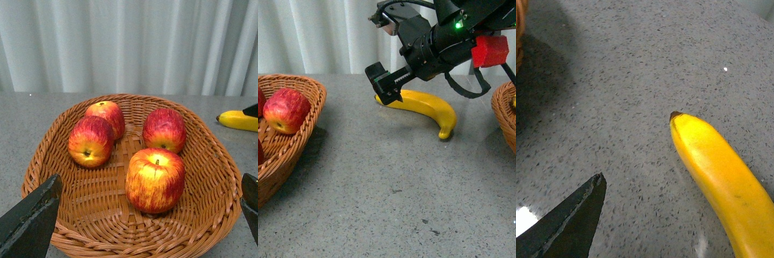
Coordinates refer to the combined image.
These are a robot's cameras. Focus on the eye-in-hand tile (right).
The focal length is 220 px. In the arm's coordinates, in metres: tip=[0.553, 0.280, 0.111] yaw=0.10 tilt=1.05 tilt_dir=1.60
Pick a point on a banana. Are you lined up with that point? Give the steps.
Banana: at (728, 184)
Going straight down, the gripper lands at: (667, 207)
Error right in the picture ≈ 0.034 m
Error up in the picture ≈ 0.009 m
Picture right, in the arm's axes = (cos(yaw), sin(yaw)) = (cos(0.10), sin(0.10)) = (0.995, 0.100)
Picture up, in the arm's axes = (-sin(yaw), cos(yaw)) = (-0.100, 0.995)
Move = error right × picture right + error up × picture up = 0.034 × (0.995, 0.100) + 0.009 × (-0.100, 0.995) = (0.033, 0.012) m
Target = tip + move = (0.553, 0.280) + (0.033, 0.012) = (0.586, 0.292) m
Length of the move = √(0.033² + 0.012²) = 0.035 m
Lined up (within 0.02 m)? 0.035 ≥ 0.02, so no
